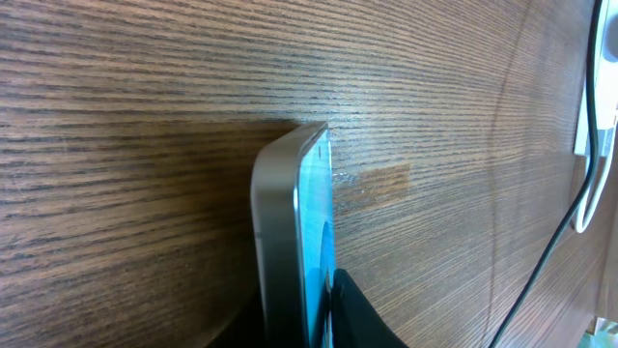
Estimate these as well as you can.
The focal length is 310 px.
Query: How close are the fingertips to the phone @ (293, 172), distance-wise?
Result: 2.0 inches
